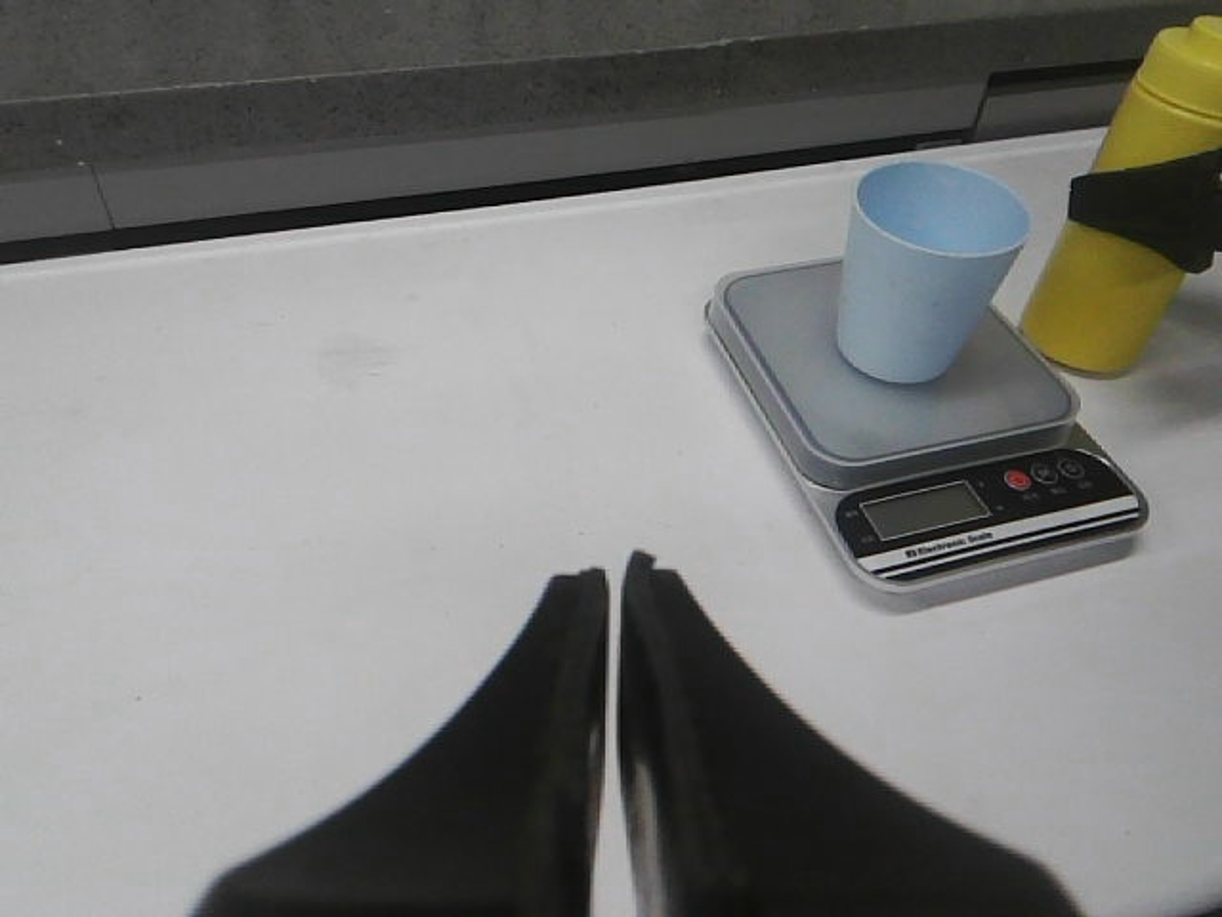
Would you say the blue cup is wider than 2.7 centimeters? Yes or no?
Yes
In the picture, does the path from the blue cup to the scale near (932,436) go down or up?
Down
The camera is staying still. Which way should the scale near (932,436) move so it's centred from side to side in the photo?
Left
